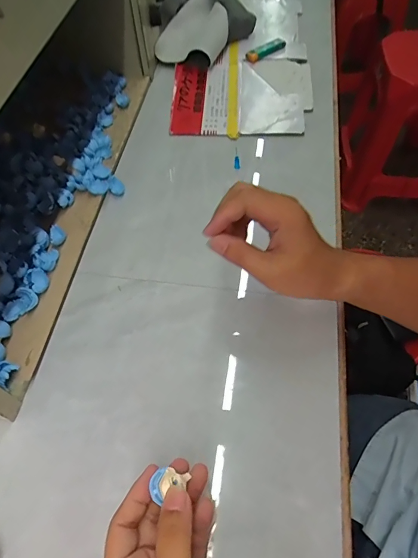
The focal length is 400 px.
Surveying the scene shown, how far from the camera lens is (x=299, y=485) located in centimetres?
36.7

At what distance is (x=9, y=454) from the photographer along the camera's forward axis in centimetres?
38.1

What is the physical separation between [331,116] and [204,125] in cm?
19.0

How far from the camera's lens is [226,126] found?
608mm

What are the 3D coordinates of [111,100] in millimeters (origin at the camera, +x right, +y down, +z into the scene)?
(-152, -280, 631)

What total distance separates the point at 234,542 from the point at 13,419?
23.7 cm

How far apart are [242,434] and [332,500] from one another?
0.314 feet

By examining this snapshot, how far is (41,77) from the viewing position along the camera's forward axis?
2.111ft

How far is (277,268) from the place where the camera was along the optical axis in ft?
1.14

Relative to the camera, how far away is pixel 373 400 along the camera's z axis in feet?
1.90

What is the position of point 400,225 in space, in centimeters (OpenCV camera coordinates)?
(66.7, -18.6, 140.2)

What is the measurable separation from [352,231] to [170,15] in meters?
0.93

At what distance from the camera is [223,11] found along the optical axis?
2.212 ft

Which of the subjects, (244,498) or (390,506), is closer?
(244,498)

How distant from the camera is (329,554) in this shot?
337 mm

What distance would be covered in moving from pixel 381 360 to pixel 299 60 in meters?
0.53

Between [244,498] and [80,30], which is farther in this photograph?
[80,30]

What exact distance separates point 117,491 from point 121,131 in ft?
1.56

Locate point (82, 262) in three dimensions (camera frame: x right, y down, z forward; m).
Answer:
(-0.153, -0.020, 0.485)

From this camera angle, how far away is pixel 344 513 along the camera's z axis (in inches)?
13.79

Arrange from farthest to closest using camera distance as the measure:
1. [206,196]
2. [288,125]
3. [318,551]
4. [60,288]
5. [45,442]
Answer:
[288,125] → [206,196] → [60,288] → [45,442] → [318,551]

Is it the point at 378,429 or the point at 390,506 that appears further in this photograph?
the point at 378,429

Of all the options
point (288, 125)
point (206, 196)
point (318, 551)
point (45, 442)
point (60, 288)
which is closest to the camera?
point (318, 551)
